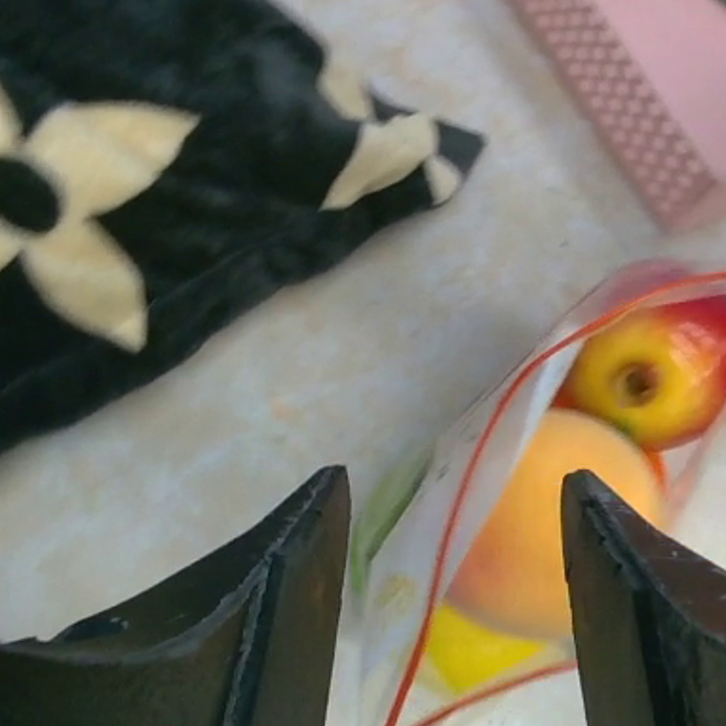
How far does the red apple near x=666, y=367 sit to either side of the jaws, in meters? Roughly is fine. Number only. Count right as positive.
+0.08
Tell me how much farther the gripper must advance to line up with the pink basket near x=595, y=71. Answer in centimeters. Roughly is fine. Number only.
40
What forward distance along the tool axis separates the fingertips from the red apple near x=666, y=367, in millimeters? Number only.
113
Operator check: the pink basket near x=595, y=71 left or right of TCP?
right
